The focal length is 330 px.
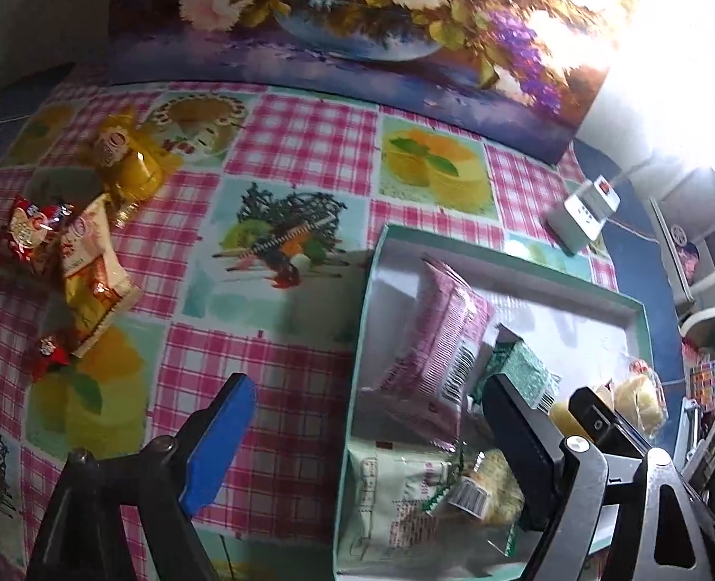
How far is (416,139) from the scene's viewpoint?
300 millimetres

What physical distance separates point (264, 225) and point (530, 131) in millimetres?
318

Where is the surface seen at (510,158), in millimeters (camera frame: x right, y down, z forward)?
(177, -153, 325)

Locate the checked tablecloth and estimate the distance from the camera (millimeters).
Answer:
(294, 149), 262 millimeters

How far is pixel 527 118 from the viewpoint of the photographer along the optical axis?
0.987ft

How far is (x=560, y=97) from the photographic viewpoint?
0.271m

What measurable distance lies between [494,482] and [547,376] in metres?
0.080

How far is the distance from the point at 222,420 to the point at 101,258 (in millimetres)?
155

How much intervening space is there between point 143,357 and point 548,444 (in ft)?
0.711

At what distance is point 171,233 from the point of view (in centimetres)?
21.1

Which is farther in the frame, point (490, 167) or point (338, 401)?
point (490, 167)

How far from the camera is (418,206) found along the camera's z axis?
0.263 metres

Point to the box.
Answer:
(363, 329)

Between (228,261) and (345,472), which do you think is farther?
(228,261)

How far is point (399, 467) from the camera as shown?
15.7 centimetres

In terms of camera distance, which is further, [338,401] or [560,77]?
[560,77]

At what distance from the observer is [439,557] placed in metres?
0.153

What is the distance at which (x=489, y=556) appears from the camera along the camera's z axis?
6.17 inches

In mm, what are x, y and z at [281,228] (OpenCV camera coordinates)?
(-56, -46, 231)
